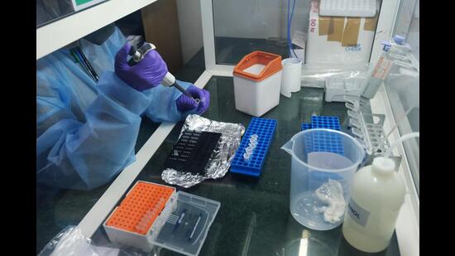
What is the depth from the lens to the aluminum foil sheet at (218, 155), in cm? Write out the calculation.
Opposite edges: (217, 121), (187, 188)
Actual span across the line of sight ≈ 22.2 cm
Apparent span = √((217 − 187)² + (188 − 121)²) = 73 px
Focal length ≈ 300 px
Depth = focal length × actual span ÷ apparent span = 300 × 22.2 ÷ 73 = 91.2 cm
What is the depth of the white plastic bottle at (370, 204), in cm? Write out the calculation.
Opposite edges: (385, 156), (364, 252)
Actual span across the line of sight ≈ 17.7 cm
Apparent span = √((385 − 364)² + (252 − 156)²) = 98 px
Depth = focal length × actual span ÷ apparent span = 300 × 17.7 ÷ 98 = 54.2 cm
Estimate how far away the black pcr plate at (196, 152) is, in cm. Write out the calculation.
Opposite edges: (164, 167), (220, 133)
Actual span across the line of sight ≈ 19.4 cm
Apparent span = √((220 − 164)² + (167 − 133)²) = 66 px
Depth = focal length × actual span ÷ apparent span = 300 × 19.4 ÷ 66 = 88.2 cm
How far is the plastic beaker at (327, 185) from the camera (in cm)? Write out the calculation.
Opposite edges: (322, 128), (322, 230)
Actual span across the line of sight ≈ 24.2 cm
Apparent span = 230 − 128 = 102 px
Depth = focal length × actual span ÷ apparent span = 300 × 24.2 ÷ 102 = 71.2 cm
